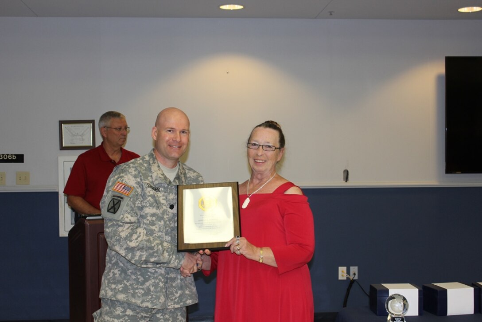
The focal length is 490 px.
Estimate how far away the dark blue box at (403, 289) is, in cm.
234.2
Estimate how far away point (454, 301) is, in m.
2.328
